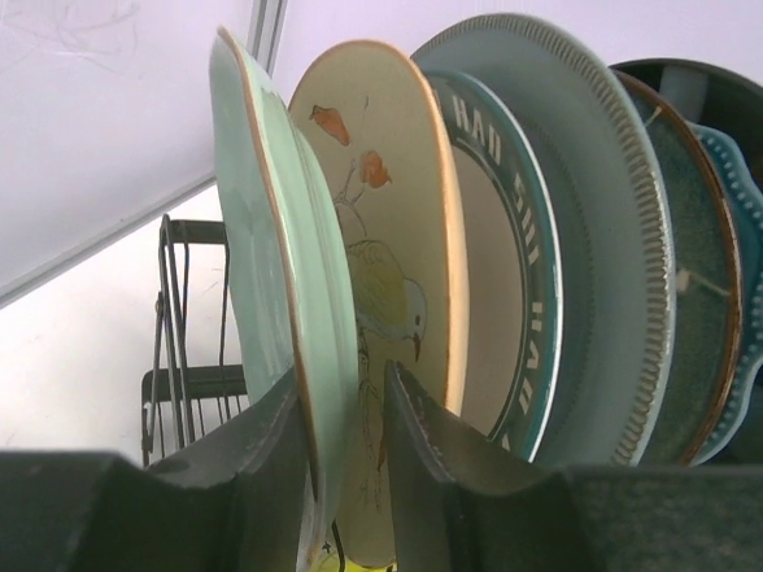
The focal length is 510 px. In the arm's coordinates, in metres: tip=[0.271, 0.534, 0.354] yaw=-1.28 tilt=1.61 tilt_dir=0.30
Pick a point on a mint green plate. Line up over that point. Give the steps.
Mint green plate: pixel (291, 297)
Going straight down, the gripper lands at: (344, 377)
Error right in the image ≈ -0.022 m
Error up in the image ≈ -0.002 m
Image right, in the arm's axes = (cos(yaw), sin(yaw)) = (cos(-1.28), sin(-1.28)) = (0.287, -0.958)
Image up, in the arm's axes = (-sin(yaw), cos(yaw)) = (0.958, 0.287)
Move = error right · image right + error up · image up = -0.022 · (0.287, -0.958) + (-0.002) · (0.958, 0.287) = (-0.008, 0.021) m
Target = tip + move = (0.271, 0.534) + (-0.008, 0.021) = (0.263, 0.555) m
Distance to move = √((-0.008)² + 0.021²) = 0.022 m
Lined up before the move (within 0.02 m)? 0.022 ≥ 0.02, so no
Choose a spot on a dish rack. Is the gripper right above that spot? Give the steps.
Dish rack: pixel (179, 385)
Going straight down, the gripper lands at: (344, 377)
Error right in the image ≈ -0.054 m
Error up in the image ≈ 0.043 m
Image right, in the arm's axes = (cos(yaw), sin(yaw)) = (cos(-1.28), sin(-1.28)) = (0.287, -0.958)
Image up, in the arm's axes = (-sin(yaw), cos(yaw)) = (0.958, 0.287)
Move = error right · image right + error up · image up = -0.054 · (0.287, -0.958) + 0.043 · (0.958, 0.287) = (0.026, 0.064) m
Target = tip + move = (0.271, 0.534) + (0.026, 0.064) = (0.297, 0.598) m
Distance to move = √(0.026² + 0.064²) = 0.069 m
Lined up (within 0.02 m)? 0.069 ≥ 0.02, so no
